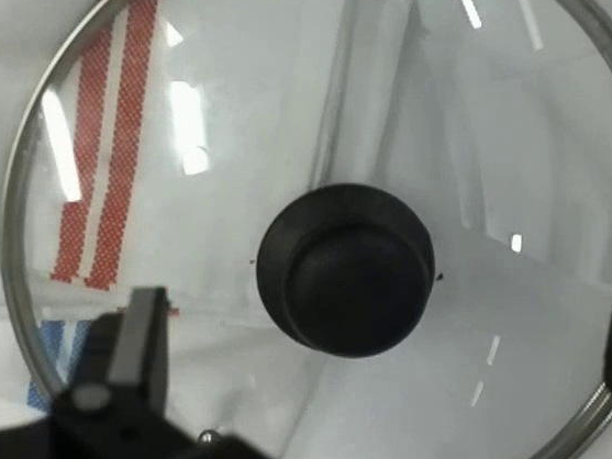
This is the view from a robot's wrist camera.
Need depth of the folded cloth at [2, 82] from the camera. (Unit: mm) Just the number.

275

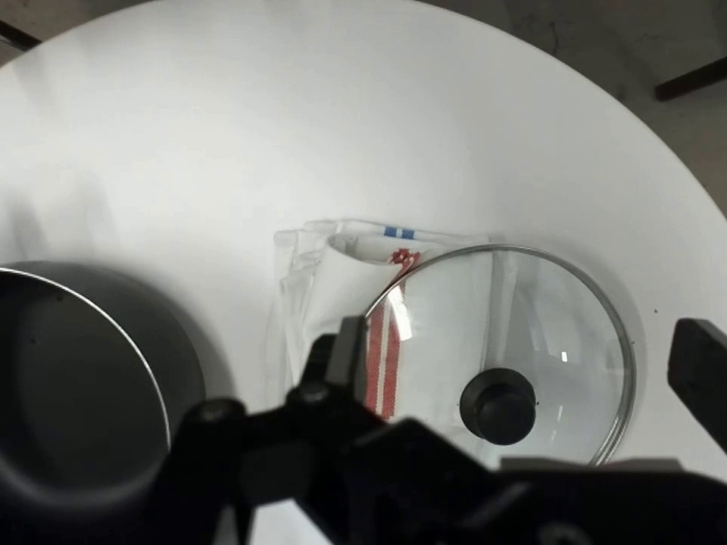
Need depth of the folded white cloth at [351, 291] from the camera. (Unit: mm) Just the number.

414

